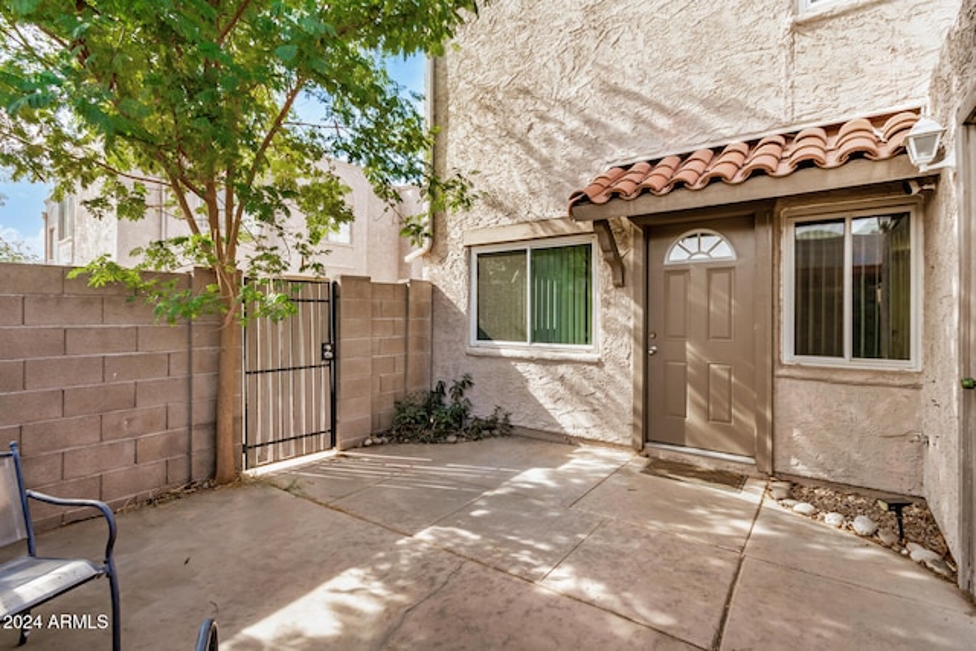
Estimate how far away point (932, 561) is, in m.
3.031
